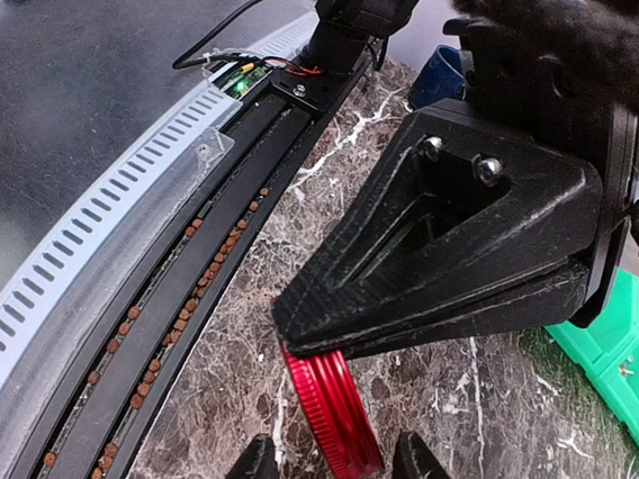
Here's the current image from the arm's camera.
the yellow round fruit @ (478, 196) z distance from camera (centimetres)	Not in view
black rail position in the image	(268, 132)
